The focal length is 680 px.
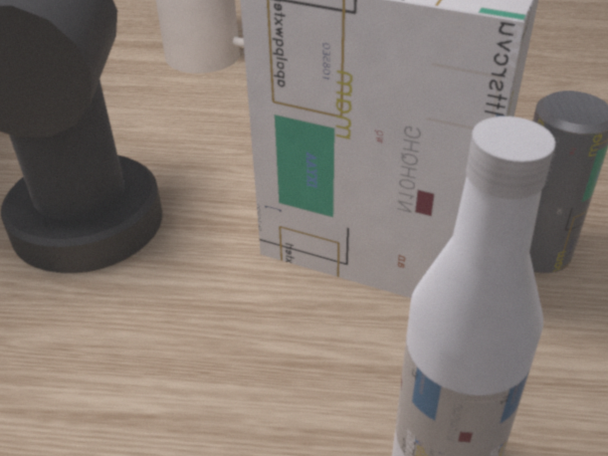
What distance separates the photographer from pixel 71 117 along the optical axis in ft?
1.477

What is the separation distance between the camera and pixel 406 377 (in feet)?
1.087

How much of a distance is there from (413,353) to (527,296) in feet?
0.202

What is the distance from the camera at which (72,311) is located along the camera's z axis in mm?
501

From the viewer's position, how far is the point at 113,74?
774 mm

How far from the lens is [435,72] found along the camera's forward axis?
1.258 ft

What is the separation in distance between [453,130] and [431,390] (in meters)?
0.163

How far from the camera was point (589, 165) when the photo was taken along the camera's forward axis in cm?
45.1

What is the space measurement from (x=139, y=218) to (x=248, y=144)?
0.549ft

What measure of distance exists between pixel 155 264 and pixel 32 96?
0.159 metres

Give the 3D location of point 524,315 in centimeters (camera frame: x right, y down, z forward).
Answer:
(9.3, 3.7, 28.3)

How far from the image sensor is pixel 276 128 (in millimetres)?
457

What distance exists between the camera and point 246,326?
486 millimetres

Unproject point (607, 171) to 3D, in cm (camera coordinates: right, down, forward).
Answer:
(28.2, -5.2, 62.0)

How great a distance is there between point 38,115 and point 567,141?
1.132 ft

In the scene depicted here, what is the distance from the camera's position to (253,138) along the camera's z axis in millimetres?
471

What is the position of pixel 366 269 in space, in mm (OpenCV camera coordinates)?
(47, 31, 503)
